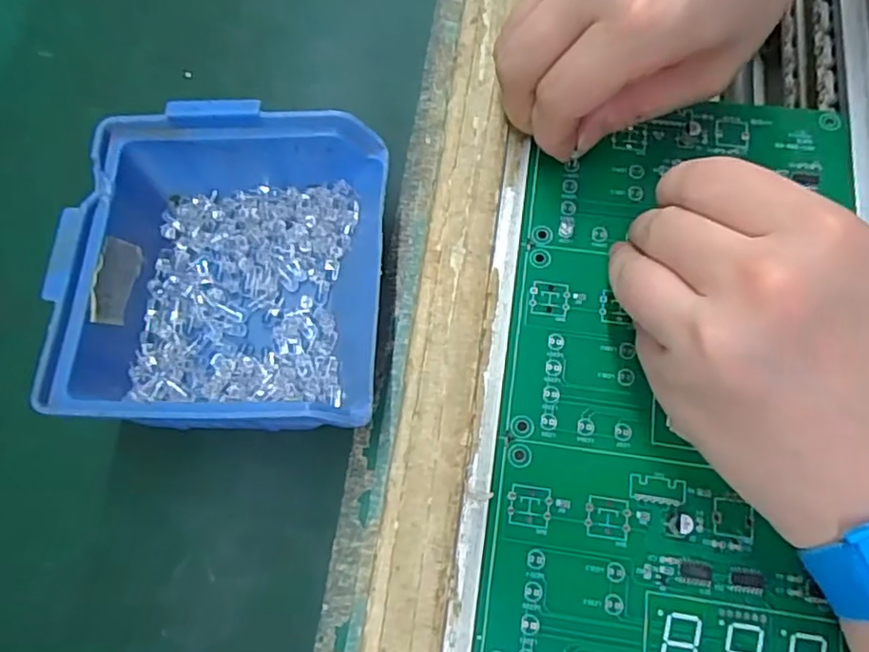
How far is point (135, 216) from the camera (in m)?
0.189
